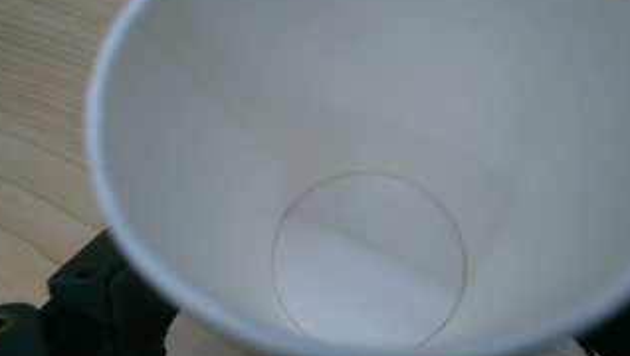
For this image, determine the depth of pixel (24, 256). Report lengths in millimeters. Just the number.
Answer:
132
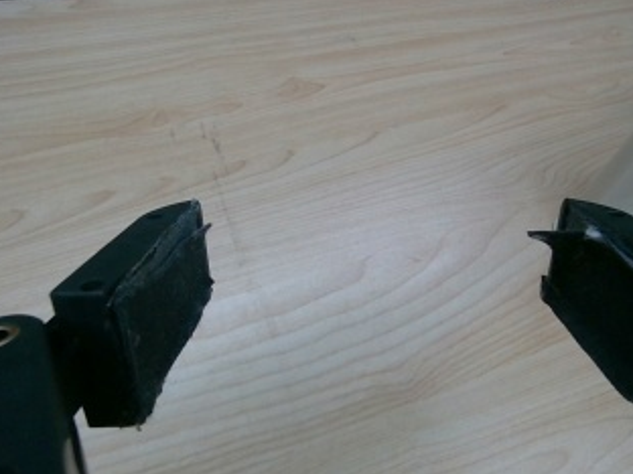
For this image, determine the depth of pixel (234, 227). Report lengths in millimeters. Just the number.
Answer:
269
